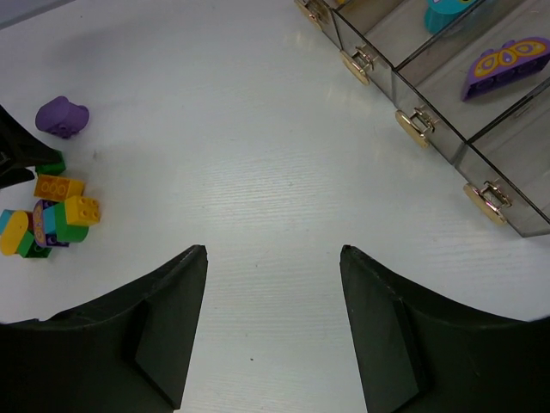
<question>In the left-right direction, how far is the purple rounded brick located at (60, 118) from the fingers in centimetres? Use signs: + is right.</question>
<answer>-27.7</answer>
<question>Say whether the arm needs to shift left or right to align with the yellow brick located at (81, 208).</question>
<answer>left</answer>
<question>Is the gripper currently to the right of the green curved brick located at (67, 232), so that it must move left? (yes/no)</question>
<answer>yes</answer>
